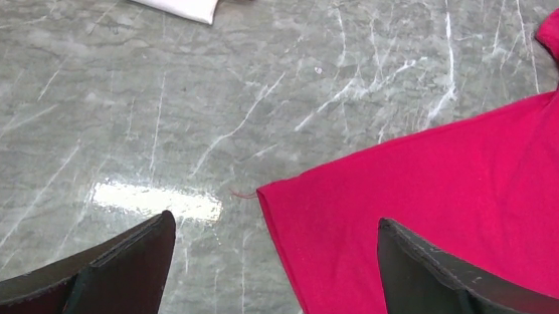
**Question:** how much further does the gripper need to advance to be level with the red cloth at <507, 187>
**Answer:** 16.9 centimeters forward.

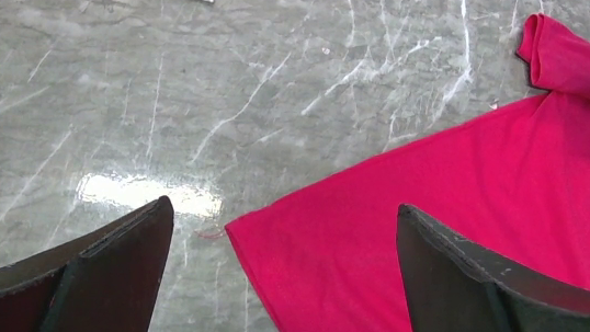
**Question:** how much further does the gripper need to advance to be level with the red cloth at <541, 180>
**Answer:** 16.9 centimeters forward.

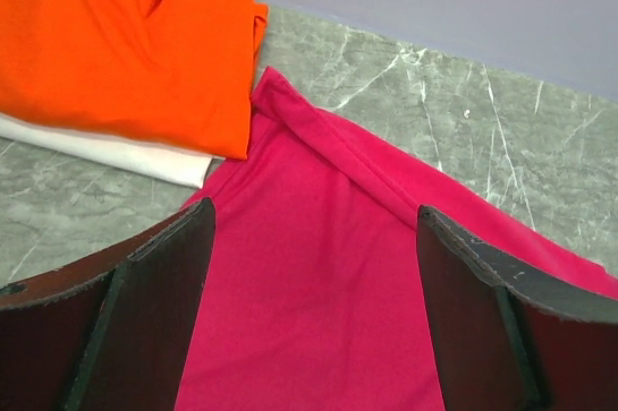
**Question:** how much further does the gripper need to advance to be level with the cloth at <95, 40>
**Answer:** 24.6 centimeters forward.

